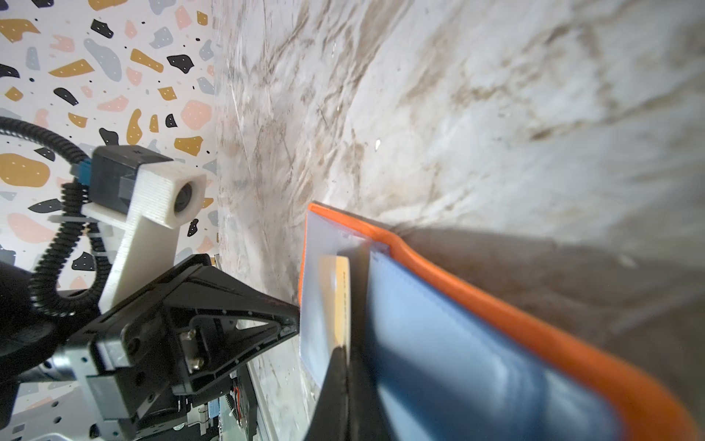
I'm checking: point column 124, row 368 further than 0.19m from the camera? No
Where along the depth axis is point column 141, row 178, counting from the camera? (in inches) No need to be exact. Approx. 5in
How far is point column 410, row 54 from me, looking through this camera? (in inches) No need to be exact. Approx. 3in
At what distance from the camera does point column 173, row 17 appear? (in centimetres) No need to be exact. Approx. 48cm
